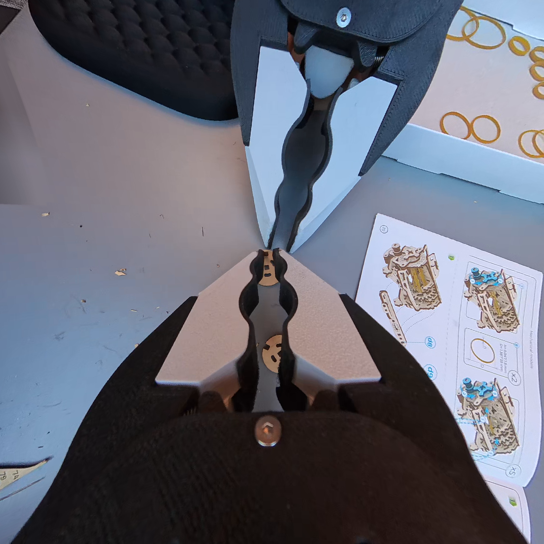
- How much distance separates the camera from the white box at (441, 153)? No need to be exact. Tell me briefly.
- It's roughly 17cm from the lens.
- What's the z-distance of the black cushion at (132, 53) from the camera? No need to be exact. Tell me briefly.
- Maybe 16cm.
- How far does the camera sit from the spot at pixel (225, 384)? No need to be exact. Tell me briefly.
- It's roughly 7cm from the lens.
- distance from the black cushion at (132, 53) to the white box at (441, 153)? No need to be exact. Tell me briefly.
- Just about 23cm.
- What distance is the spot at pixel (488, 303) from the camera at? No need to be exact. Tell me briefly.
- It's roughly 17cm from the lens.
